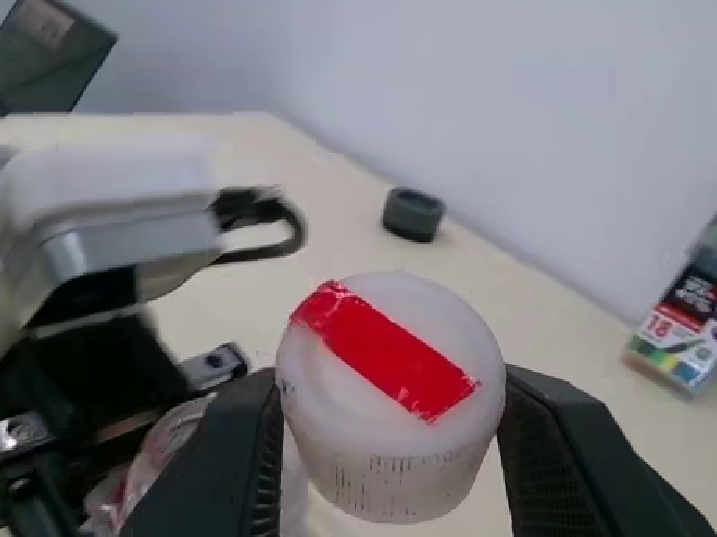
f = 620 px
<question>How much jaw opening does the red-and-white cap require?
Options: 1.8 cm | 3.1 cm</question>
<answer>3.1 cm</answer>
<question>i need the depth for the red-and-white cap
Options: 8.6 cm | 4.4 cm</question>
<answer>8.6 cm</answer>
